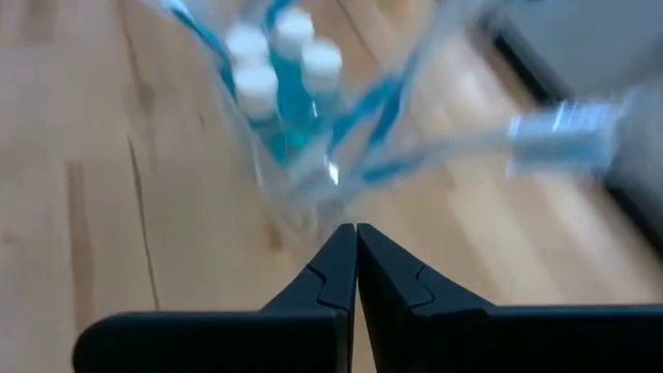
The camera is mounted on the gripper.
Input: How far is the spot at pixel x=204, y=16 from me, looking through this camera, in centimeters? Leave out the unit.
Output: 32.5
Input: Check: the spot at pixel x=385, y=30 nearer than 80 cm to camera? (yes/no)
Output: Yes
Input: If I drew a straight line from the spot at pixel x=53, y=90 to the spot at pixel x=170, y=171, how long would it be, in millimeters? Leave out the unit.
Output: 126
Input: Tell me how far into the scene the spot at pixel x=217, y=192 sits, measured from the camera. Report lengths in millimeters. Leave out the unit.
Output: 247
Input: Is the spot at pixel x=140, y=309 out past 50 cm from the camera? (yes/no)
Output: No
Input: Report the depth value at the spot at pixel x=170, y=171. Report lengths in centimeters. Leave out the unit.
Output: 25.0
